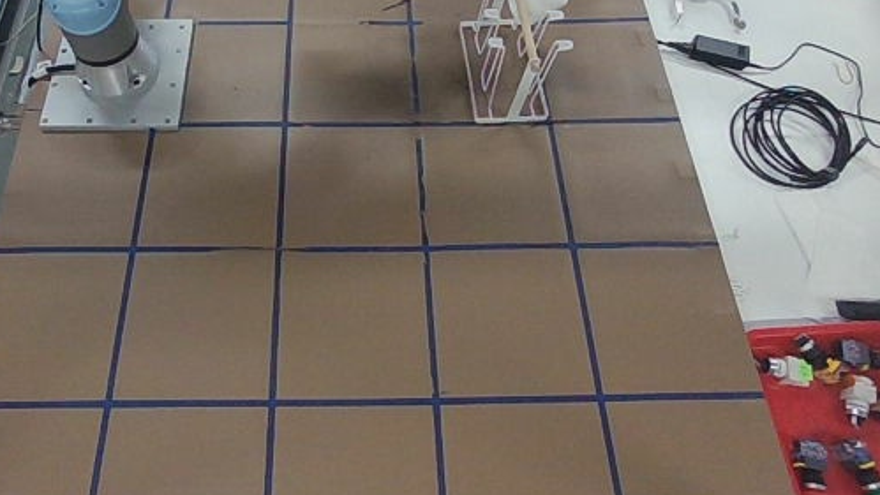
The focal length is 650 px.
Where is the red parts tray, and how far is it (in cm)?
(840, 390), 99.9 cm
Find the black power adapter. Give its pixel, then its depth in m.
(734, 55), 1.323 m
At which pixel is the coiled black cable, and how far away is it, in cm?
(787, 136), 122.6 cm
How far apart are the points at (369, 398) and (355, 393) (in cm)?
2.2
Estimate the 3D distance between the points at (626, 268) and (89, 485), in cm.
85.7
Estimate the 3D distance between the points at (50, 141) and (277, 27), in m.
0.474
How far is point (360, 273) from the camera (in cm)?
103.9
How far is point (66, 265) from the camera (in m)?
1.053
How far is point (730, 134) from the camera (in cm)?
124.8
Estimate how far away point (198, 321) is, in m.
1.004
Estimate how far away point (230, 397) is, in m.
0.948
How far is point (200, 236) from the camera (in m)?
1.074
